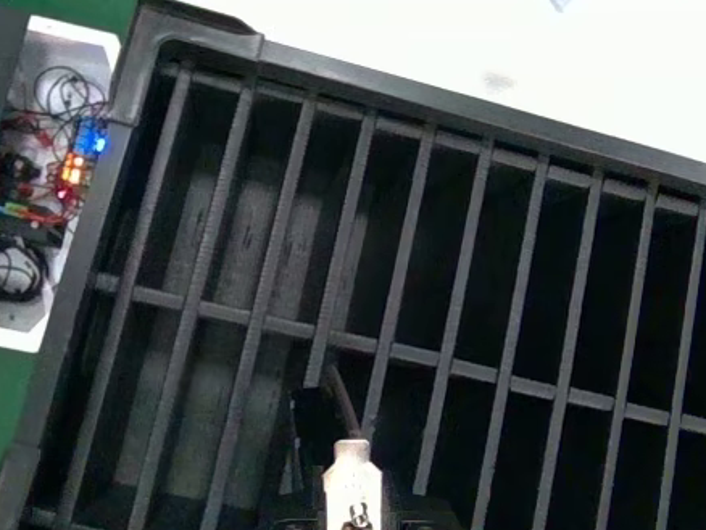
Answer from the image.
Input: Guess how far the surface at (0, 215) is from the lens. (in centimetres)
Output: Around 95.3 cm.
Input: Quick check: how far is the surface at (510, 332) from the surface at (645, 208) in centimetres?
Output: roughly 12.7 cm
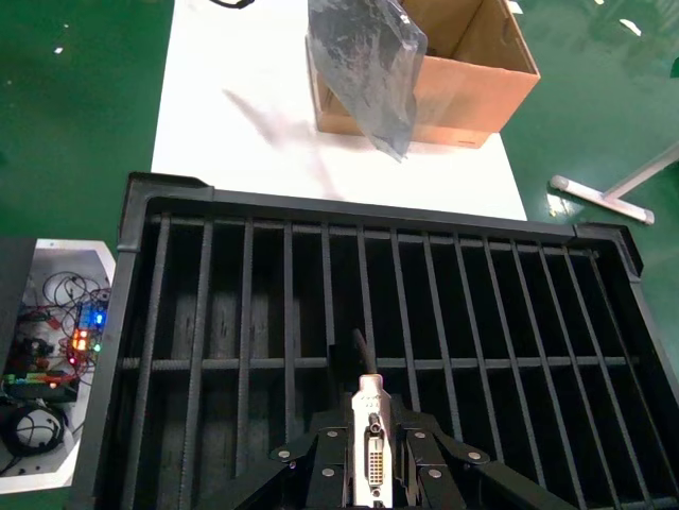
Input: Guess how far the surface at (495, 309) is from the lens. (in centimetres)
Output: Around 46.1 cm.
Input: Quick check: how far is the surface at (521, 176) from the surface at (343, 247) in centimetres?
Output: roughly 160.5 cm
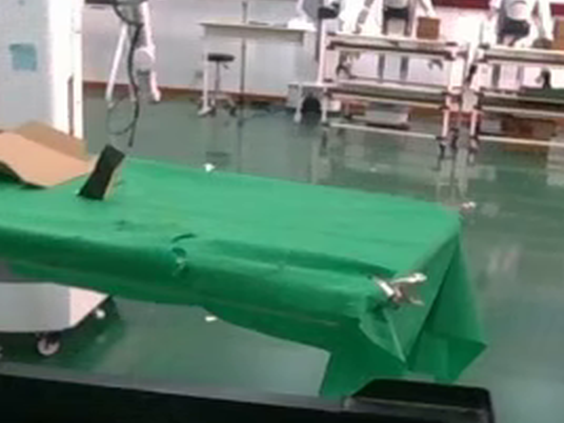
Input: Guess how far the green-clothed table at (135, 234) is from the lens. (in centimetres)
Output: Around 101.6 cm.
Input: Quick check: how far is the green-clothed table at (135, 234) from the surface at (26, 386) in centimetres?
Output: roughly 52.4 cm
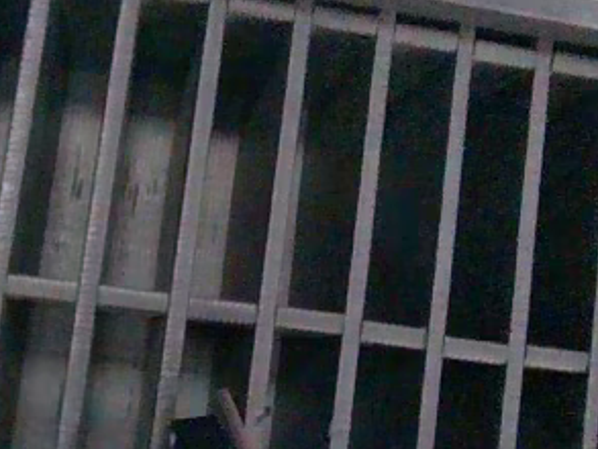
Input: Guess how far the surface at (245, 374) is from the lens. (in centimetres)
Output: Around 36.6 cm.
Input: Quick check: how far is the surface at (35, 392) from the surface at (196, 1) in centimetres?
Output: roughly 23.7 cm
